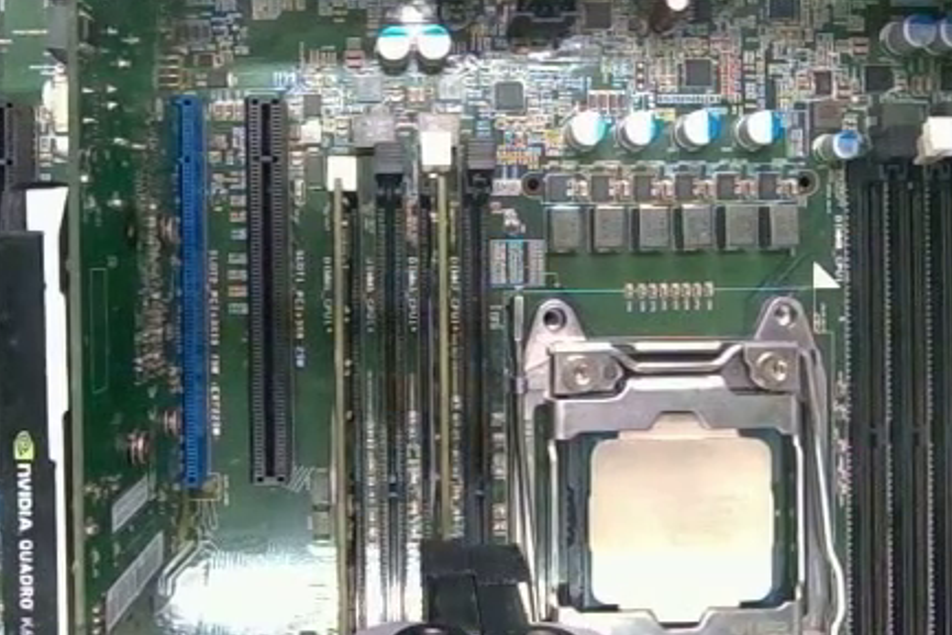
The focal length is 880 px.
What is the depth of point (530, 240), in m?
0.210
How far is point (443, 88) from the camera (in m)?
0.210
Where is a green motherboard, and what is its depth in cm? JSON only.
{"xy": [706, 82], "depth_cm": 21.0}
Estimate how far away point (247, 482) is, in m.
0.210
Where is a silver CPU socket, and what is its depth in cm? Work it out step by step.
Position in the image: (673, 499)
Edges: (513, 488), (827, 485)
Size in the image = sqrt((827 - 513)^2 + (488 - 485)^2) = 314 px
Actual size ≈ 7.5 cm
Distance = focal length * actual size / size in the image = 880 * 7.5 / 314 = 21.0 cm
